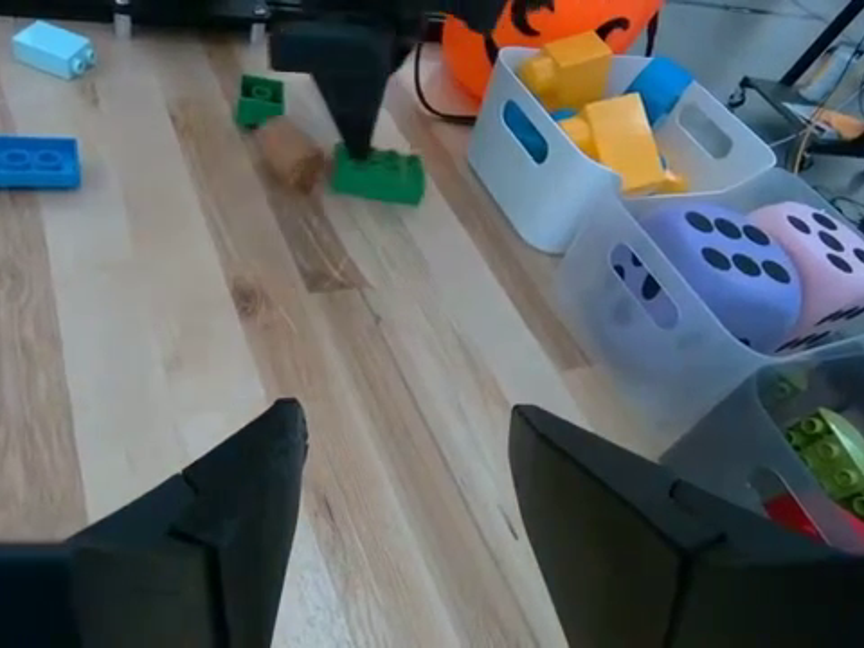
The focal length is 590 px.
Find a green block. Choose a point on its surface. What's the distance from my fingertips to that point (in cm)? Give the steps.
Where the fingertips would meet: pixel (409, 426), depth ≈ 10.9 cm
Green block: pixel (382, 179), depth ≈ 39.6 cm
Forward = object depth - fingertip depth = 39.6 - 10.9 = 28.7 cm
Right of the fingertips ≈ 1.0 cm
Down from the fingertips ≈ -11.8 cm
Distance = √(forward² + right² + down²) = √(28.7² + 1.0² + (-11.8)²) = 31.0 cm
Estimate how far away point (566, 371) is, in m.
0.356
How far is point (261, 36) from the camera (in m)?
0.497
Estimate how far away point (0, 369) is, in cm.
26.3
